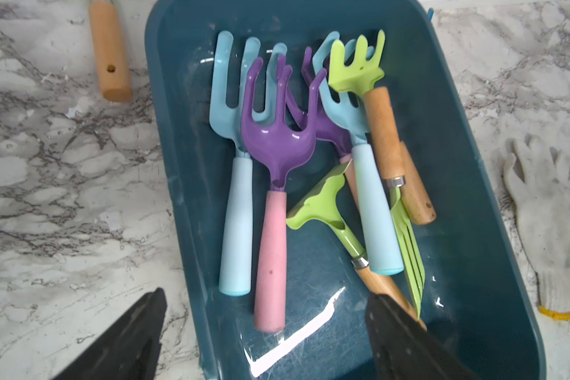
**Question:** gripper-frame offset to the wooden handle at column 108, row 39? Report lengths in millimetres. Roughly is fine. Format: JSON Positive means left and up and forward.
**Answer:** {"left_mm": 125, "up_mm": 79, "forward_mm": 158}

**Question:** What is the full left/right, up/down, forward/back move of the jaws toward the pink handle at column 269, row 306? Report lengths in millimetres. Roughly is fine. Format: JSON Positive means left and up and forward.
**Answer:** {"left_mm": -4, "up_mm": -89, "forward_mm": 60}

